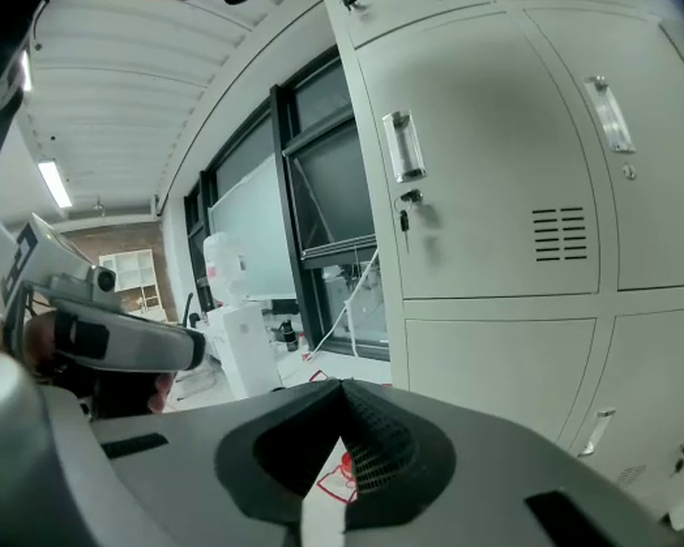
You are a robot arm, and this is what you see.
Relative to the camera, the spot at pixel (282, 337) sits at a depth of 1.5 metres.
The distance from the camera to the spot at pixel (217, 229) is 2.3 metres.
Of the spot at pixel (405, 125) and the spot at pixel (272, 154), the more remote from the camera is the spot at pixel (272, 154).
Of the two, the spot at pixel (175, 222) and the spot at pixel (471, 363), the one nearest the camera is the spot at pixel (471, 363).
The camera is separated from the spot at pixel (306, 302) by 1.4 metres.
